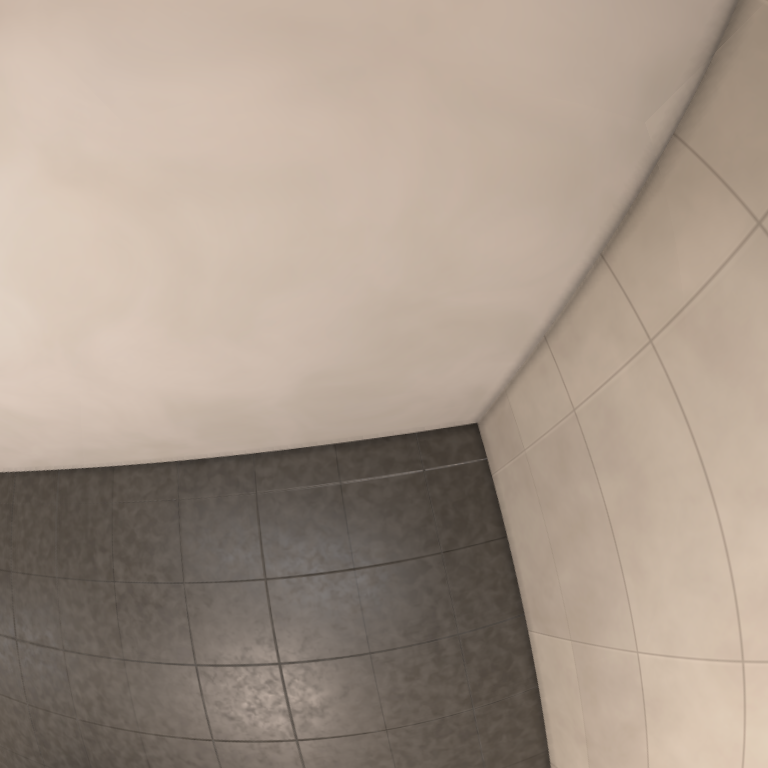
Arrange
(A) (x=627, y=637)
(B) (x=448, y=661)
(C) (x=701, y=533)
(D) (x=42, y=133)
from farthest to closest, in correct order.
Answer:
(B) (x=448, y=661)
(A) (x=627, y=637)
(C) (x=701, y=533)
(D) (x=42, y=133)

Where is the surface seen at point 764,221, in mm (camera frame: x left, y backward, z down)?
(-504, -300, -215)

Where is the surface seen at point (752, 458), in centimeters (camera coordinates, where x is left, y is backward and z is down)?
(-53.2, -37.0, 10.8)

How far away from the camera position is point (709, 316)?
436 millimetres

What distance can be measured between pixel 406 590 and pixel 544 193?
3.885 feet

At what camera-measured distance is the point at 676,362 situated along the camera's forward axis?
0.52 meters

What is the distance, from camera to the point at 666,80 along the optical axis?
322 millimetres

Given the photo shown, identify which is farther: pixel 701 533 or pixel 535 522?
pixel 535 522

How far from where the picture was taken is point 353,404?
110.2 centimetres

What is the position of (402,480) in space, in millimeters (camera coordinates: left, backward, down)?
(-65, -1335, 340)

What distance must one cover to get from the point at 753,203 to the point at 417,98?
0.47m

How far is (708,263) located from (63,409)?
144.7 cm

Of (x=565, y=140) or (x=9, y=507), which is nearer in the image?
(x=565, y=140)

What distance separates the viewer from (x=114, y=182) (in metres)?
0.36

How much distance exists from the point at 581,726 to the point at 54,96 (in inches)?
67.53

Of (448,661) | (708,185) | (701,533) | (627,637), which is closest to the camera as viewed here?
(708,185)

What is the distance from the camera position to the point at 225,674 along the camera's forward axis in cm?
95.2

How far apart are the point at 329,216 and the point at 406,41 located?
269mm

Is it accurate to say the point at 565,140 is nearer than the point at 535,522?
Yes

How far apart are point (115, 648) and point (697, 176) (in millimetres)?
1987

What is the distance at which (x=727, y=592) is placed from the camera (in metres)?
0.38

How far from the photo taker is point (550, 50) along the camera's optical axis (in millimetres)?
309

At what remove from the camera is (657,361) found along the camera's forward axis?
1.851 ft
